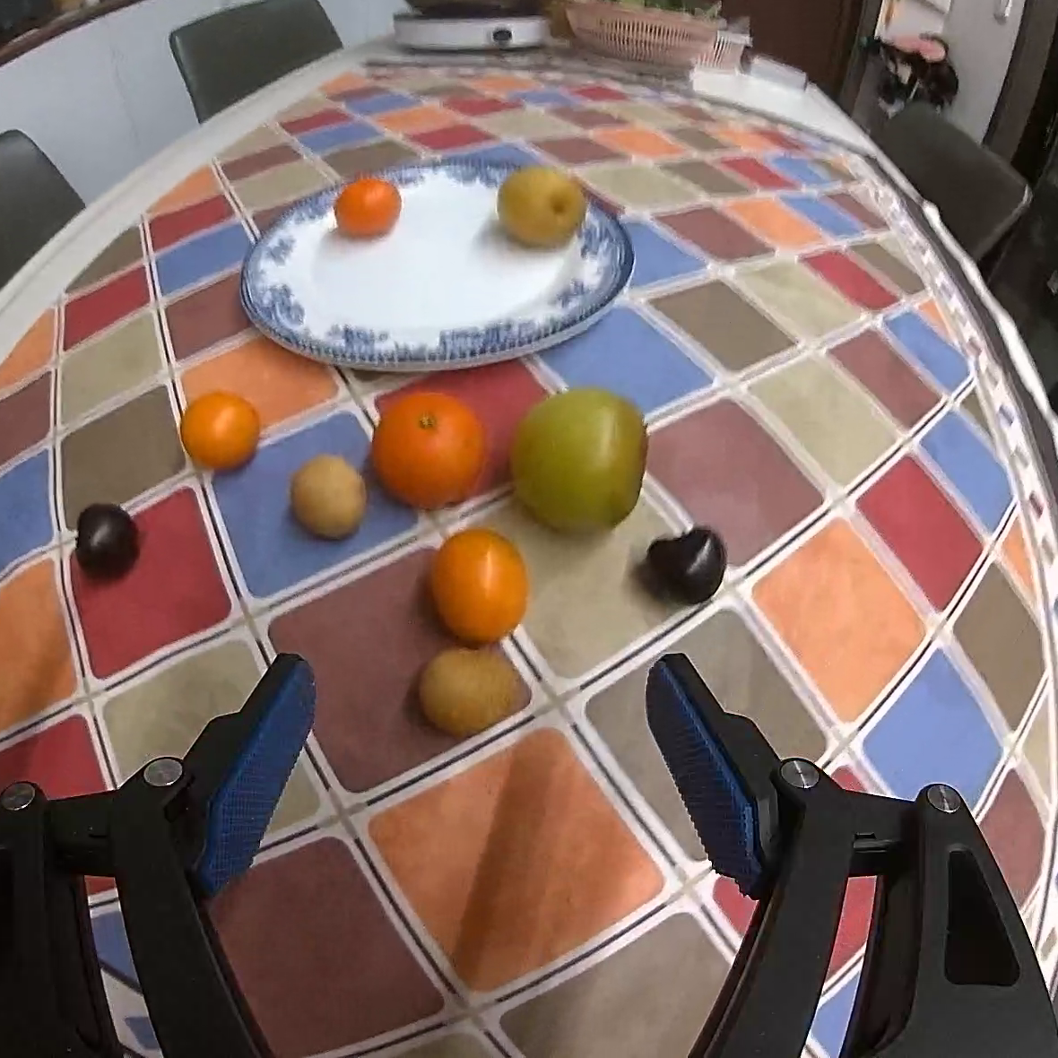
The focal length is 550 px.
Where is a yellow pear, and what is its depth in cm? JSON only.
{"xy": [541, 204], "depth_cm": 26.2}
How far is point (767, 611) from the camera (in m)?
0.182
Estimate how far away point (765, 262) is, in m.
0.302
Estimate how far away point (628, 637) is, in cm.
17.8
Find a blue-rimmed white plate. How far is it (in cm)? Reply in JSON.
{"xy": [294, 323], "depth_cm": 24.5}
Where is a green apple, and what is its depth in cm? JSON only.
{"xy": [578, 458], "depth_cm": 16.8}
